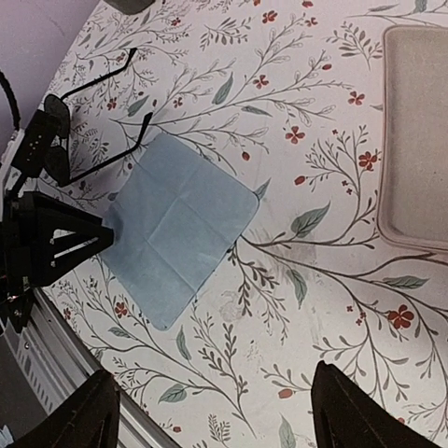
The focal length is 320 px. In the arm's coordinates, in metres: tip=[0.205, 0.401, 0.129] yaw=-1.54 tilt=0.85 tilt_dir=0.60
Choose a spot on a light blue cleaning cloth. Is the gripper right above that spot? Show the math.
Light blue cleaning cloth: pixel (181, 212)
Going straight down, the gripper lands at: (311, 338)
Offset right in the image ≈ -0.102 m
Offset up in the image ≈ 0.101 m
Image right, in the arm's axes = (cos(yaw), sin(yaw)) = (cos(-1.54), sin(-1.54)) = (0.031, -1.000)
Image up, in the arm's axes = (-sin(yaw), cos(yaw)) = (1.000, 0.031)
Move = offset right × image right + offset up × image up = -0.102 × (0.031, -1.000) + 0.101 × (1.000, 0.031) = (0.098, 0.105) m
Goal = tip + move = (0.205, 0.401) + (0.098, 0.105) = (0.303, 0.506) m
Distance to move = √(0.098² + 0.105²) = 0.144 m
Lined up (within 0.02 m)? 0.144 ≥ 0.02, so no
